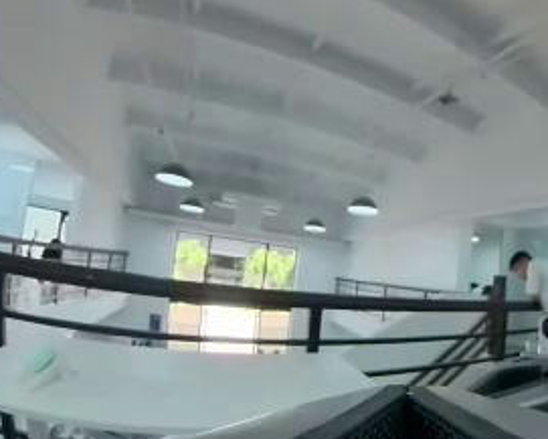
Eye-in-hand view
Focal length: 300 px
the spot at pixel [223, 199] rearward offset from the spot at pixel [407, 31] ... 5.01 meters
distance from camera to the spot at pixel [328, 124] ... 5.31 meters
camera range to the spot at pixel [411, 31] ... 2.93 meters
